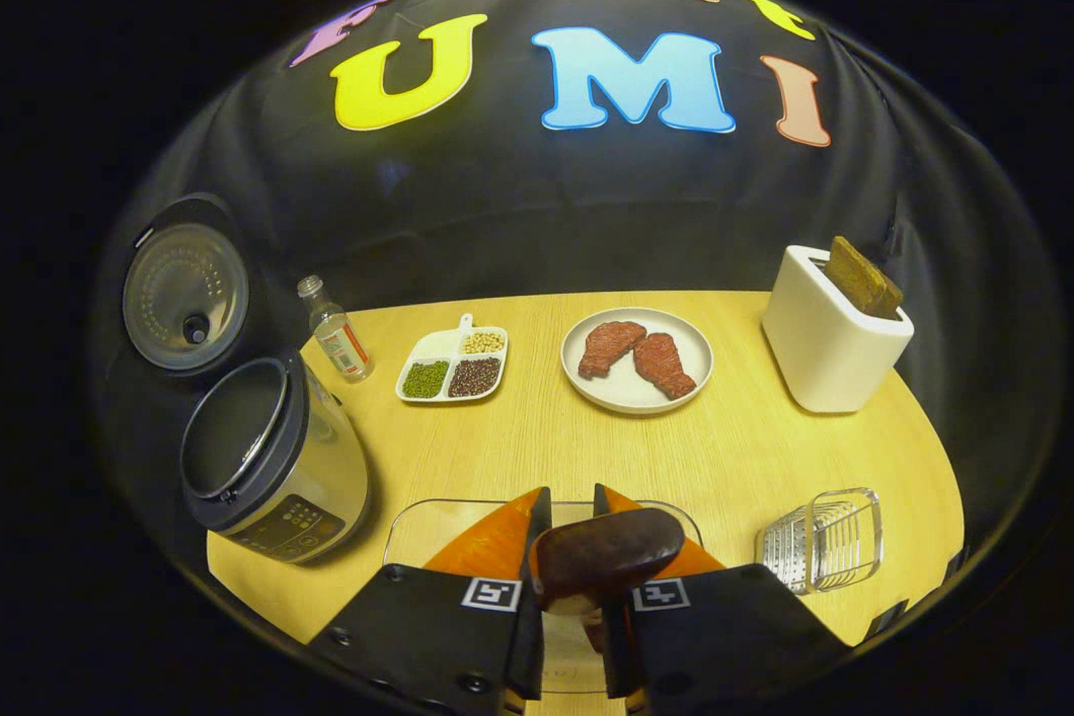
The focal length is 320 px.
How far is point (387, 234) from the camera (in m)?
0.525
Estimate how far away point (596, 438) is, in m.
0.353
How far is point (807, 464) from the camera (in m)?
0.286
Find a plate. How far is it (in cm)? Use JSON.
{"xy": [623, 393], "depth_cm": 39.7}
